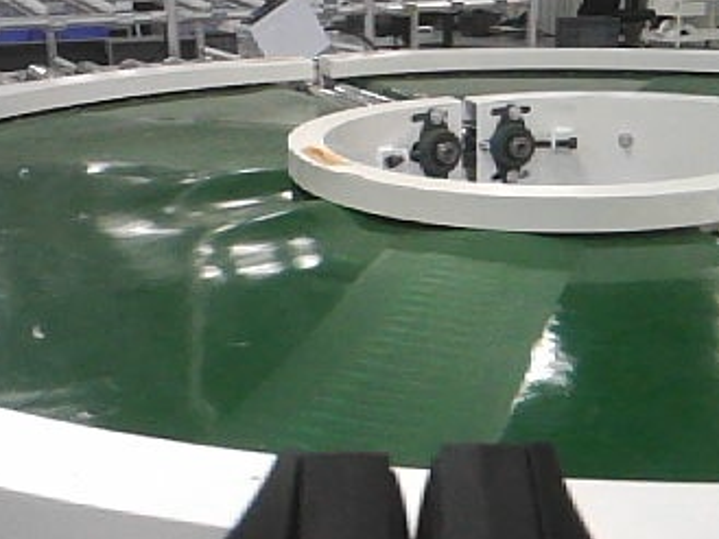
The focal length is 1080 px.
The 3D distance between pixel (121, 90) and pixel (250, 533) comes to one hundred fifty-seven centimetres.
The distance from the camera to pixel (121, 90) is one hundred sixty-one centimetres.
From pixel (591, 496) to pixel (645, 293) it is thirty-seven centimetres.
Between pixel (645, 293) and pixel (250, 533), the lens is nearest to pixel (250, 533).
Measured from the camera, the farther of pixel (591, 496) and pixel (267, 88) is pixel (267, 88).
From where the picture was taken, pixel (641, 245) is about eighty-six centimetres away.
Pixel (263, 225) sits ninety-four centimetres from the camera.
